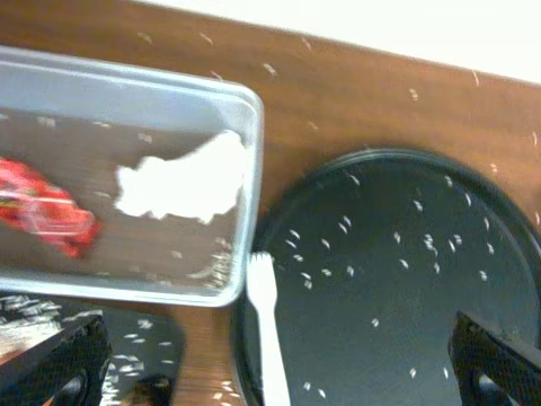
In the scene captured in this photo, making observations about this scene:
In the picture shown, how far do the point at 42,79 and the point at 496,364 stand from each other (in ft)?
1.300

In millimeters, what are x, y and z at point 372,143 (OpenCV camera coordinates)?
(121, -70, 429)

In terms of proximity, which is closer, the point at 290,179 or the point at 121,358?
the point at 121,358

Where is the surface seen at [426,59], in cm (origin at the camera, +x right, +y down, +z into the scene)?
(20.2, -18.6, 46.5)

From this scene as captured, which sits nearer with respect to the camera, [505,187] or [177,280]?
[177,280]

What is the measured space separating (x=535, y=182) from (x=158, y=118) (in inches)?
17.92

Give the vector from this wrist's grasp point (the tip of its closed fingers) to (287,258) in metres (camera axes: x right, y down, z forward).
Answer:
(0.016, 0.025, 0.290)

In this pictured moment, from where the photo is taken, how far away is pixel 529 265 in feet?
1.335

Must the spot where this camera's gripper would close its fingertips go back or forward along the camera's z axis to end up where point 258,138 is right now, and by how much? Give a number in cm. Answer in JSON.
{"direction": "forward", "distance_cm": 21.9}

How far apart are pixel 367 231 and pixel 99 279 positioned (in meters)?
0.281

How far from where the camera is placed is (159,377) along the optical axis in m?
0.352

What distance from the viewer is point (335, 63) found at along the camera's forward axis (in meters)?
0.448

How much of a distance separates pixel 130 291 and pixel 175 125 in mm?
190

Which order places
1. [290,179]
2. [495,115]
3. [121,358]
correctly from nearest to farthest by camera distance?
[121,358] → [290,179] → [495,115]

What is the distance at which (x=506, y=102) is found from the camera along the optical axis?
1.512 ft

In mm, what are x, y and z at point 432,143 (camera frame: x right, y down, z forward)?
(197, -72, 437)

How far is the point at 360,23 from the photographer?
432 millimetres

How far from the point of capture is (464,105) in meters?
0.453

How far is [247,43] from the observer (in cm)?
44.2

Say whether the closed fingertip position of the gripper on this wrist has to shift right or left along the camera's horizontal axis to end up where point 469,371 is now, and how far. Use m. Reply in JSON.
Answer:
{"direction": "right", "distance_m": 0.045}

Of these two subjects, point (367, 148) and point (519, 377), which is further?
point (367, 148)

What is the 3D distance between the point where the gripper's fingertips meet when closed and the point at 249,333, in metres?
0.286

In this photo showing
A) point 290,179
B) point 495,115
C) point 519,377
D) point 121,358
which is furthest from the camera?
point 495,115

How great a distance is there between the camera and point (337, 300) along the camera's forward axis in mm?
382

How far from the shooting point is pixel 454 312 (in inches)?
15.40

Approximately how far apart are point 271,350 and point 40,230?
0.257 metres

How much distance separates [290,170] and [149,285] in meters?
0.191
